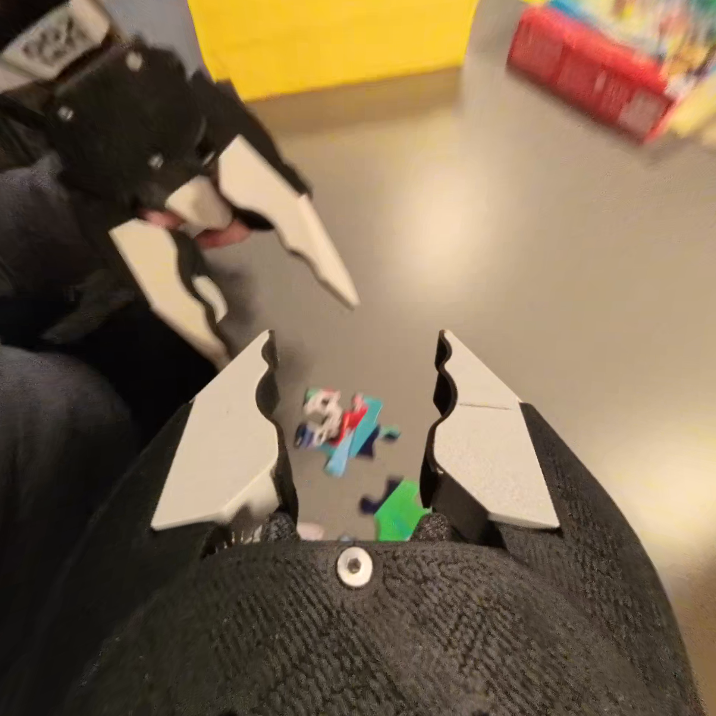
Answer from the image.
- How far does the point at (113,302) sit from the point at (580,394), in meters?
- 0.482 meters
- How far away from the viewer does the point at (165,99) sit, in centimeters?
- 14.0 centimeters
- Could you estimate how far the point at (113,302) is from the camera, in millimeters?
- 361 millimeters
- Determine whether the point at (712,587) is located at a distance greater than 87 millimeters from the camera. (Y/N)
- Y
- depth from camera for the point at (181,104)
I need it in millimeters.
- 141 millimeters
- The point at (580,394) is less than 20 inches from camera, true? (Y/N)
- Y
